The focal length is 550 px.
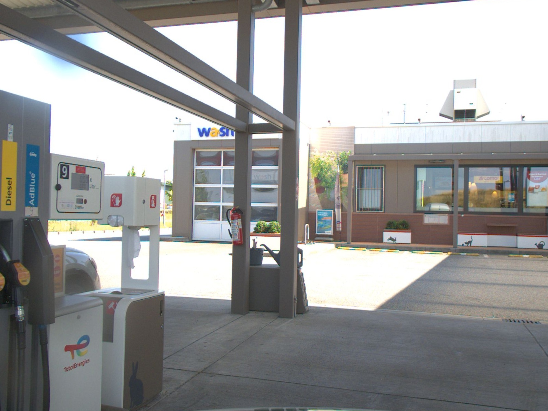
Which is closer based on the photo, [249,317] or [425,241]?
[249,317]

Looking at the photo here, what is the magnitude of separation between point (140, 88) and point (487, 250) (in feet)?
53.2

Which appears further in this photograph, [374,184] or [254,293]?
[374,184]

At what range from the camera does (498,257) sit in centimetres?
1698

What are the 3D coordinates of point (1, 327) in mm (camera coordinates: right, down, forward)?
(-1292, 551, 2612)

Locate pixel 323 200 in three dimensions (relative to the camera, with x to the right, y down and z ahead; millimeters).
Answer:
(1986, -199, 22078)

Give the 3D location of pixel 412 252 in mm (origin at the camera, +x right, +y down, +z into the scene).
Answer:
(4649, 1503, 18618)

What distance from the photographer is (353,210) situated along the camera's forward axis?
2176 cm

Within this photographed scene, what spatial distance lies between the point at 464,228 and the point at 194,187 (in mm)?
10458

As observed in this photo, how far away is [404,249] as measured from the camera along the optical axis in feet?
63.2

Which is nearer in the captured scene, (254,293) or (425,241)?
(254,293)

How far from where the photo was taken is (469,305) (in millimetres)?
8870

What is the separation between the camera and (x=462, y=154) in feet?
62.3

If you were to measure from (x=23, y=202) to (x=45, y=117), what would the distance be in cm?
46

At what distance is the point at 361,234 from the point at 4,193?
19.6 metres

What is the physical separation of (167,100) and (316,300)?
439 cm

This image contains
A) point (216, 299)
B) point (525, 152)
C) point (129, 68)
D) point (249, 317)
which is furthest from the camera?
point (525, 152)

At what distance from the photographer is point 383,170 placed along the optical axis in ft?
70.4

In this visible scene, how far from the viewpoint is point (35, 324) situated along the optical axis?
9.36ft

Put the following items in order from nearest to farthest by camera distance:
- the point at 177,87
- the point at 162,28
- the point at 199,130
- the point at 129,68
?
1. the point at 162,28
2. the point at 129,68
3. the point at 177,87
4. the point at 199,130

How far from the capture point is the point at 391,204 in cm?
2136

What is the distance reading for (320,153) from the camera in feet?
72.7

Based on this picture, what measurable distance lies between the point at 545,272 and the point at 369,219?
864 centimetres
